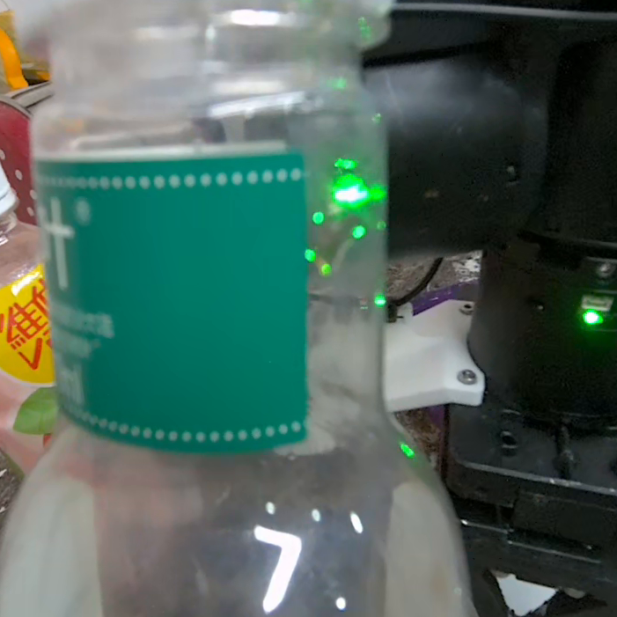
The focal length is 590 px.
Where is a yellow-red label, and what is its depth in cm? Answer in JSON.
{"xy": [15, 307], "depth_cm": 21.6}
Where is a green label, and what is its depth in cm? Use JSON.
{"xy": [173, 241], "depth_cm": 5.5}
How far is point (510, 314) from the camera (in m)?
0.157
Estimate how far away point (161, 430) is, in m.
0.060
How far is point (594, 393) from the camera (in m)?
0.159
